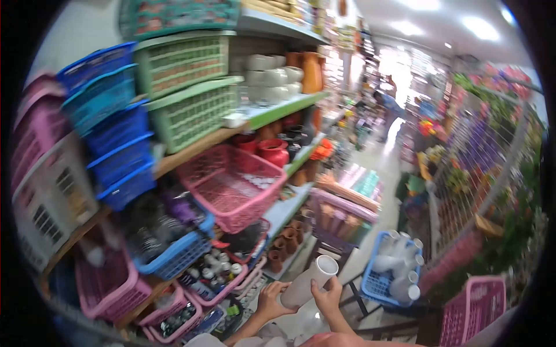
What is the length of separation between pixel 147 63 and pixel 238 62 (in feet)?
2.263

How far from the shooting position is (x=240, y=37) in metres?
0.904

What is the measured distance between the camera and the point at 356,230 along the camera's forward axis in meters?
0.719

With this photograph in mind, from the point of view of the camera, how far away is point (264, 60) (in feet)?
2.575

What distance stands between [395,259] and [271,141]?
0.894 meters

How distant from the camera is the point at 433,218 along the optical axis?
100.8 centimetres

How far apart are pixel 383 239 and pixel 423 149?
1.437 metres

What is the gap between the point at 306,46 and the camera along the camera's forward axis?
1.030 meters

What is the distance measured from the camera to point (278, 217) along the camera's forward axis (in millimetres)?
1179

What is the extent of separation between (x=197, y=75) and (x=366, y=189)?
0.875 metres

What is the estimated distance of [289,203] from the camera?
1257mm

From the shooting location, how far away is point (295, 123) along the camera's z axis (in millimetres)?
1107

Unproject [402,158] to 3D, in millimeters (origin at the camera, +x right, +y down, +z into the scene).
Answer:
(2498, -285, 3048)

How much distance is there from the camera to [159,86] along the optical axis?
286mm

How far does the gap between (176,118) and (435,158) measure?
6.494ft

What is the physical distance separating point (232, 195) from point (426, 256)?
1346mm

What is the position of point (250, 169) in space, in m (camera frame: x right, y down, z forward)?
(-0.154, -0.012, 0.854)

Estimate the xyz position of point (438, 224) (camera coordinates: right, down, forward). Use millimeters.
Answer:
(1205, 405, 923)
